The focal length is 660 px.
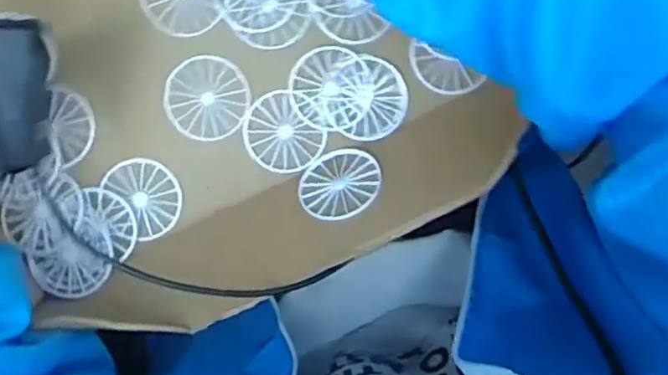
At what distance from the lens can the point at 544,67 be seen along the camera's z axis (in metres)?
0.277

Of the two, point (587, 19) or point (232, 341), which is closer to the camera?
point (587, 19)

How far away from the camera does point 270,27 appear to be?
39.9 cm

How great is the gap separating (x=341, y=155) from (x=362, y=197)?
0.129 feet

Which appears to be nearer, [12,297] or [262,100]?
[12,297]

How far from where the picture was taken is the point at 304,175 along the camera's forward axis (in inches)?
16.11

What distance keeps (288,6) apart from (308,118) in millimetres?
69

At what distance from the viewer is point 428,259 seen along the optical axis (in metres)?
0.506

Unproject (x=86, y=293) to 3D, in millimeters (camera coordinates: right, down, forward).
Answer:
(-153, 65, 407)

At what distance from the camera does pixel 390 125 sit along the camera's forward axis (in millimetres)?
408

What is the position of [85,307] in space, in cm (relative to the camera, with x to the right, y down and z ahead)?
(-15.5, 7.5, 41.1)

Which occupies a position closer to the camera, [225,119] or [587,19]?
[587,19]

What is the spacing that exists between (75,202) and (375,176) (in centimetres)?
18.3

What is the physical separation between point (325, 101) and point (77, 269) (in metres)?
0.184

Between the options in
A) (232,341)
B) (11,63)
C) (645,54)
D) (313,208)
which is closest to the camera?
(645,54)

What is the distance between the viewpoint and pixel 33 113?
1.036 ft

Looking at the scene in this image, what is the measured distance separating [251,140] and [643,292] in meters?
0.236

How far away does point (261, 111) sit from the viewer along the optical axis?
406mm

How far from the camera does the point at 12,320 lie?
316mm

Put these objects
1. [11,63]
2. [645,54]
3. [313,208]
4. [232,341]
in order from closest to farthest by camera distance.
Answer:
[645,54] < [11,63] < [313,208] < [232,341]

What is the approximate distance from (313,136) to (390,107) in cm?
5.2

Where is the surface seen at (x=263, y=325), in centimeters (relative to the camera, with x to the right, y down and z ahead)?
(-5.0, 9.8, 46.7)
